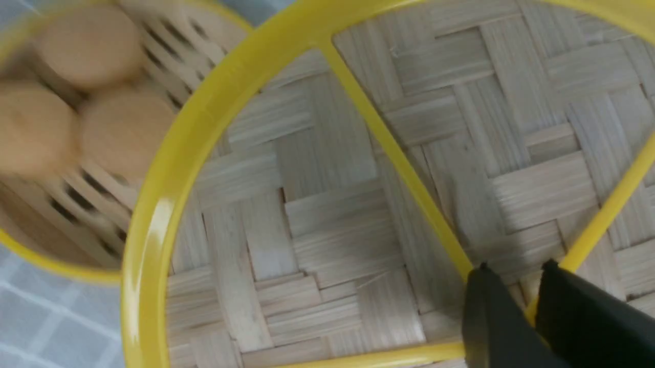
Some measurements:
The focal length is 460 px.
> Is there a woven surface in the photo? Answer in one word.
Yes
> the depth at the lid located at column 317, row 219, in cm? Answer in a sentence.
I'd estimate 19.6 centimetres.
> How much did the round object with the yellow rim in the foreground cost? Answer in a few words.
Can't tell from the photo.
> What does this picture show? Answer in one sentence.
A dark gripper is at the yellow frame of a round woven lid, with a yellow-rimmed basket holding several round, light brown items blurred behind it.
